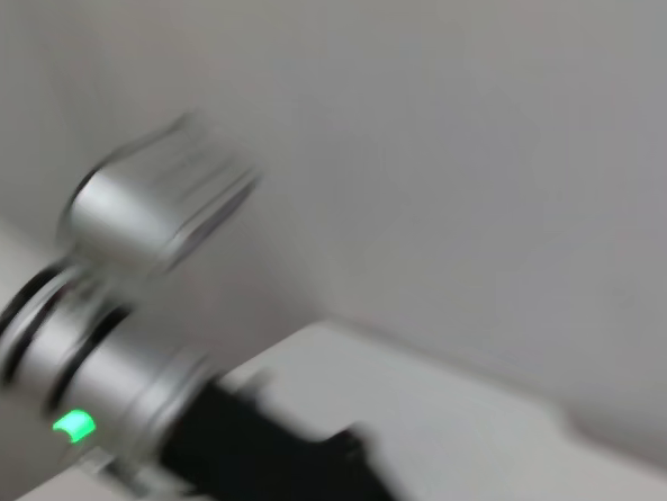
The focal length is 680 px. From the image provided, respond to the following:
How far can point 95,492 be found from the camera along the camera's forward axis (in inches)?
25.91

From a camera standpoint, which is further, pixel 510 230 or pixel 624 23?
pixel 510 230

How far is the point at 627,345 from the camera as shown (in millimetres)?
504

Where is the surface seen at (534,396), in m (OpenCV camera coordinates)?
(0.174, 0.127, 0.590)

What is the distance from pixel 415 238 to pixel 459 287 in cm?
6.1

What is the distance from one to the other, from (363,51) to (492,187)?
6.09 inches

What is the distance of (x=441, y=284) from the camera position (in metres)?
0.635

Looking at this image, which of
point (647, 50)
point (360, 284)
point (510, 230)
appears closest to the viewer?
point (647, 50)

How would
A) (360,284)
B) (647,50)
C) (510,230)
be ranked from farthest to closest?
1. (360,284)
2. (510,230)
3. (647,50)

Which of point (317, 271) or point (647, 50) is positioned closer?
point (647, 50)

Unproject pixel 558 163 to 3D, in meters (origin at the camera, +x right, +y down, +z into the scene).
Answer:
(0.154, -0.059, 0.470)

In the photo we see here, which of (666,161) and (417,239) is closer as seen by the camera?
(666,161)

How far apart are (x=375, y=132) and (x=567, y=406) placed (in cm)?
28.6

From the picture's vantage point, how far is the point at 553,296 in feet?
1.764

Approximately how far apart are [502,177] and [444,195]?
6.9 centimetres

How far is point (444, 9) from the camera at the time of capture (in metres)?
0.480

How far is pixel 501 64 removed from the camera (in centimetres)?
46.6

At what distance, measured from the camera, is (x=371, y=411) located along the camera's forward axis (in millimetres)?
632

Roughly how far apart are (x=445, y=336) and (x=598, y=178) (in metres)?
0.263

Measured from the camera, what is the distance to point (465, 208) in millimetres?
565

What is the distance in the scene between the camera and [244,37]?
2.255ft

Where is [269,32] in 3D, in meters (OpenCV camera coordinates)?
(-0.061, -0.207, 0.651)

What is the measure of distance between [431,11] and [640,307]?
10.06 inches
